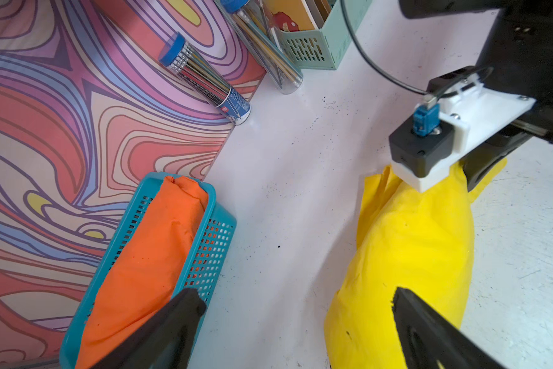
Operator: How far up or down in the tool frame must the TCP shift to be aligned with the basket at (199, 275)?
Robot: Down: 8.2 inches.
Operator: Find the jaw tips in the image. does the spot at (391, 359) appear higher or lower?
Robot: Lower.
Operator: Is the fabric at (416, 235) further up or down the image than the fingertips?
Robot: Up.
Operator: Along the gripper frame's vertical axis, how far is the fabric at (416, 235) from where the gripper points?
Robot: Down: 2.1 inches.
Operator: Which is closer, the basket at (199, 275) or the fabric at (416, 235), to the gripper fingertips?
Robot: The fabric.
